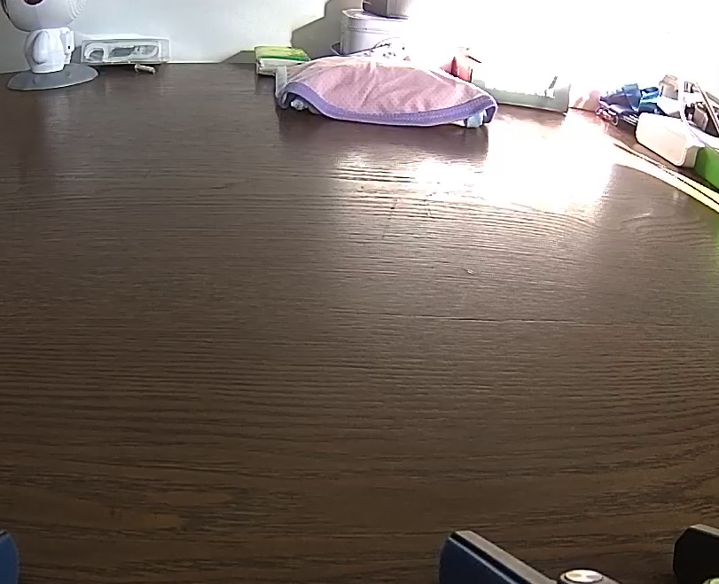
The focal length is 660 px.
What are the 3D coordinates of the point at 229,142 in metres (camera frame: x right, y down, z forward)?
(-0.081, -0.098, 0.414)

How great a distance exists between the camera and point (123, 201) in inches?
12.73

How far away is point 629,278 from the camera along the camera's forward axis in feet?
1.04

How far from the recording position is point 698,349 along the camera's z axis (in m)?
0.27

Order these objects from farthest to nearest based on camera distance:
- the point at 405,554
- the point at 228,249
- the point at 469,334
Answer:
the point at 228,249 > the point at 469,334 > the point at 405,554

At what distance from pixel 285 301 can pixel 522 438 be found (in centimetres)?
10.4

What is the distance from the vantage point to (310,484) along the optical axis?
0.18 metres

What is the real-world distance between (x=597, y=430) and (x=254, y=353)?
0.12 m

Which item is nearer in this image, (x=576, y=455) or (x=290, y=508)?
(x=290, y=508)

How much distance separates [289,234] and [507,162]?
0.20 meters

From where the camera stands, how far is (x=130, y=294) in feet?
0.81

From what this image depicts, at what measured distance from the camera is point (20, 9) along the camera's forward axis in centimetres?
49.1

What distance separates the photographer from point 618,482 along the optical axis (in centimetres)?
19.1

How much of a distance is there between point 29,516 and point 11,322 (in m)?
0.10

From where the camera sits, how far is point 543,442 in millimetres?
203

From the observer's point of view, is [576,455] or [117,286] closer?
[576,455]

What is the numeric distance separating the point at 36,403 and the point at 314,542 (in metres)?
0.10

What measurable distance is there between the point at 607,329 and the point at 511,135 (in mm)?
278

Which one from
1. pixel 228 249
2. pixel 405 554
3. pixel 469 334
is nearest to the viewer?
pixel 405 554

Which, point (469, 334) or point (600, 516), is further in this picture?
point (469, 334)

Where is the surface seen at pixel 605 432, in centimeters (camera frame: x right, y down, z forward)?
(8.5, 4.5, 21.1)

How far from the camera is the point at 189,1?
2.016ft

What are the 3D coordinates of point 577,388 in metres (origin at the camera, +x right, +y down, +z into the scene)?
(0.080, 0.033, 0.231)
